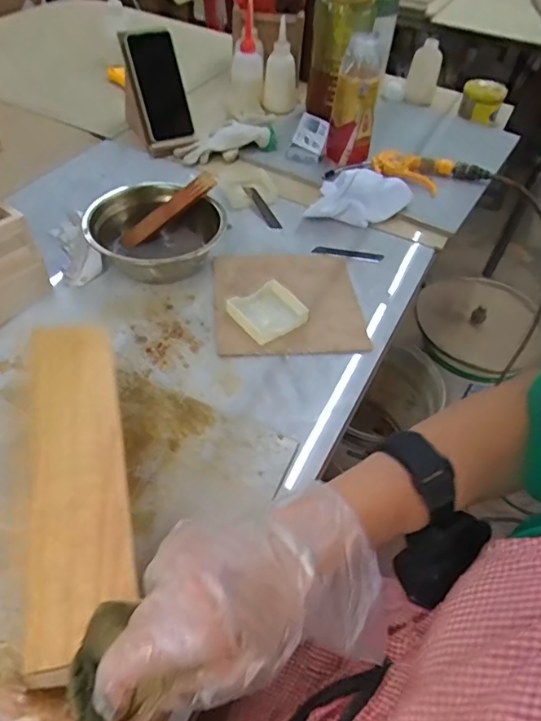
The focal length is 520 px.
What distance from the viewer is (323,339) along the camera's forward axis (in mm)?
614

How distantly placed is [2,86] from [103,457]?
3.486 feet

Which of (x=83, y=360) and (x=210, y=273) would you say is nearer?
(x=83, y=360)

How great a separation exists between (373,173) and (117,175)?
41.7cm

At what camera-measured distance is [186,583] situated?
0.27m

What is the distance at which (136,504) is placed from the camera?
0.46m

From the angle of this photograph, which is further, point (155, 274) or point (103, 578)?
point (155, 274)

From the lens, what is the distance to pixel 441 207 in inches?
33.56

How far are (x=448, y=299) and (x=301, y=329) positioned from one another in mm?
881

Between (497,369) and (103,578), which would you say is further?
(497,369)

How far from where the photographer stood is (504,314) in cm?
133.9

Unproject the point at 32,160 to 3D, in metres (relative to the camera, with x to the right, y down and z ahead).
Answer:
(-0.455, -0.382, 0.997)

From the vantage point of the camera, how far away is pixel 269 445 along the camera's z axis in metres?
0.51

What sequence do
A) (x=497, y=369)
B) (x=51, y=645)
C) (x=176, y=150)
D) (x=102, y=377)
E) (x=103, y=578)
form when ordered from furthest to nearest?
(x=497, y=369) → (x=176, y=150) → (x=102, y=377) → (x=103, y=578) → (x=51, y=645)

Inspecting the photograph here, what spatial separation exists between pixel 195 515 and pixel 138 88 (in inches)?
29.53

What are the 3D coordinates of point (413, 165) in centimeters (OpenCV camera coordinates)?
(24.2, -33.1, 88.4)

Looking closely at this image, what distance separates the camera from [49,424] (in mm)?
380

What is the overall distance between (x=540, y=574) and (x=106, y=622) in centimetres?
22.6

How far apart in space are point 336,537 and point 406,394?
42.03 inches

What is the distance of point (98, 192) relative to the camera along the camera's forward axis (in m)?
0.82

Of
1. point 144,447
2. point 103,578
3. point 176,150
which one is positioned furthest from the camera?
point 176,150

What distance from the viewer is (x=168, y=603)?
10.36 inches

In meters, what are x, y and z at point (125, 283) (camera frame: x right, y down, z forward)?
(-0.183, -0.097, 0.659)
